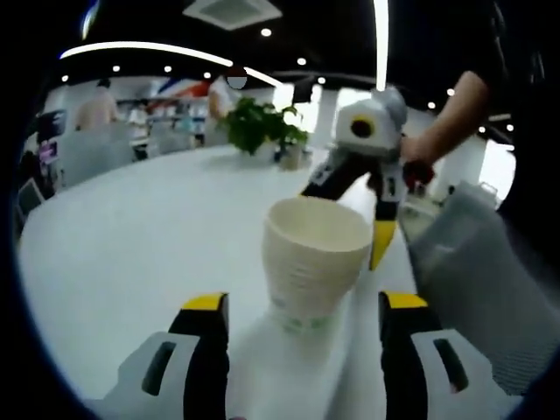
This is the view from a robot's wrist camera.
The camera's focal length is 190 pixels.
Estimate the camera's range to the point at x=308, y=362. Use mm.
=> about 127mm
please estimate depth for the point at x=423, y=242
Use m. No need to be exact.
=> about 0.30m
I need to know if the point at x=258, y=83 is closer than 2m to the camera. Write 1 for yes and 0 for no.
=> 0
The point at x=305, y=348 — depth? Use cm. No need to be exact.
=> about 14cm
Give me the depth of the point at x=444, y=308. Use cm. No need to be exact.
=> about 18cm
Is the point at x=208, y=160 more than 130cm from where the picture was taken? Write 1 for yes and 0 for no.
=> 0
